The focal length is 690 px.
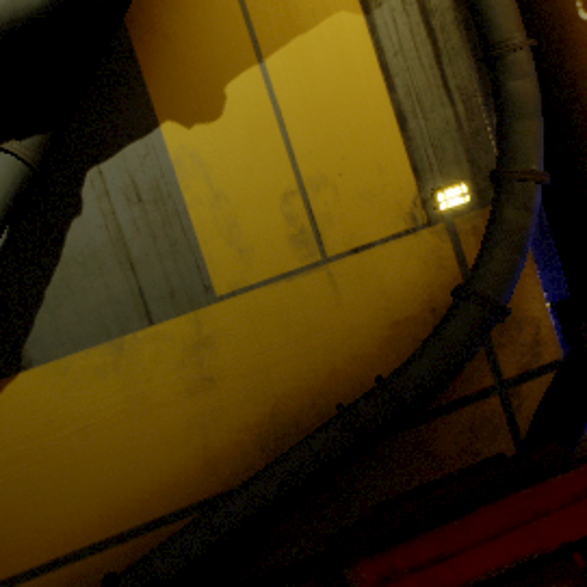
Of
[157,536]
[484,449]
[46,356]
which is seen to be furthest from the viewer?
[484,449]

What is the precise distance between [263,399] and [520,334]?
1595 mm

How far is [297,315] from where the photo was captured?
13.1ft

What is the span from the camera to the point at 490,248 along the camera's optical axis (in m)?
3.94

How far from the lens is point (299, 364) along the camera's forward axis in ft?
13.2

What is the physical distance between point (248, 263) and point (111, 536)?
1.66 meters

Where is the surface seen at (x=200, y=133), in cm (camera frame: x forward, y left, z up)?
(373, 52, 90)

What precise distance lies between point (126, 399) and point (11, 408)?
0.60 metres

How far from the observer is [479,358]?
168 inches

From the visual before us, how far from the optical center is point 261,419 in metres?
4.02

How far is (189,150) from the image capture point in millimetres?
3729

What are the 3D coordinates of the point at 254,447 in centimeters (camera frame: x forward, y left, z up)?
(403, 23, -84)

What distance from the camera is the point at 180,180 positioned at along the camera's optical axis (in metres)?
3.74

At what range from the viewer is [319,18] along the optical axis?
3.79m

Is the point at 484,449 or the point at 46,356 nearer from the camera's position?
the point at 46,356

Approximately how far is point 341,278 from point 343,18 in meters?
1.49

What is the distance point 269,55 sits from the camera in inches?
148

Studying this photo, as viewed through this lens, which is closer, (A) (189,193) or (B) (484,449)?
(A) (189,193)

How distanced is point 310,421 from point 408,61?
2141 millimetres

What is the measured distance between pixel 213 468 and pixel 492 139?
249cm

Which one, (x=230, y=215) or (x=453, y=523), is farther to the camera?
(x=230, y=215)

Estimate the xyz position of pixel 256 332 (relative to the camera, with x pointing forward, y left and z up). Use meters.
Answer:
(3.95, 0.22, -0.20)

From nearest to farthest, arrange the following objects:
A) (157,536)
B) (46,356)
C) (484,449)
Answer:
(46,356)
(157,536)
(484,449)
